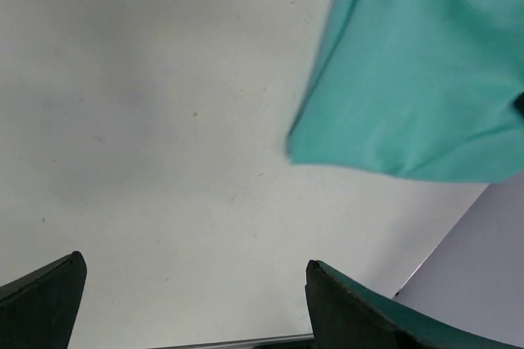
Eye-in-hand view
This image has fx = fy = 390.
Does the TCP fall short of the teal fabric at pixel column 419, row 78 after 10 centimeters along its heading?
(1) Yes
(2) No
1

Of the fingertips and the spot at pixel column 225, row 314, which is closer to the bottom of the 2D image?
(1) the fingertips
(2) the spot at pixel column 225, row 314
2

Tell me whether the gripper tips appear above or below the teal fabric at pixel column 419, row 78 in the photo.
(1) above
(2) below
2

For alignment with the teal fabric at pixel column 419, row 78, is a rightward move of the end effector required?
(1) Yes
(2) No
1

